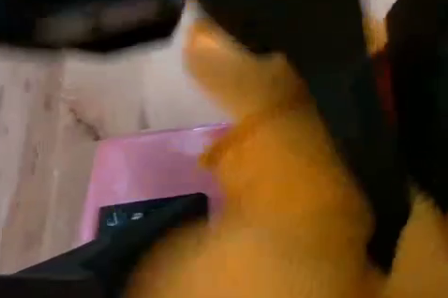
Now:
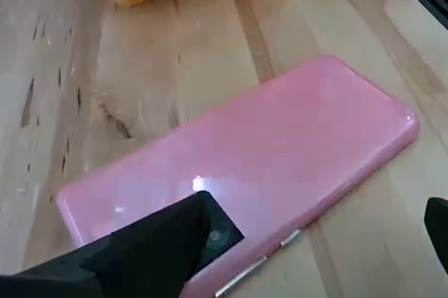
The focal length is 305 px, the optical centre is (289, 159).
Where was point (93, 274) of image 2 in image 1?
on the gripper
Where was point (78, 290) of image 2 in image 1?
on the gripper
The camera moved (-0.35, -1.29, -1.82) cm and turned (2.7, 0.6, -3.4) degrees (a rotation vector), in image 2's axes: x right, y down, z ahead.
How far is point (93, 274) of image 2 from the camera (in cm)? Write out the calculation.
Match in image 1: it moves with the camera, so can't triangulate
Estimated depth ≈ 5.7 cm
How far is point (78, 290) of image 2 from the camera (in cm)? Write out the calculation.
Match in image 1: it moves with the camera, so can't triangulate
Estimated depth ≈ 5.3 cm
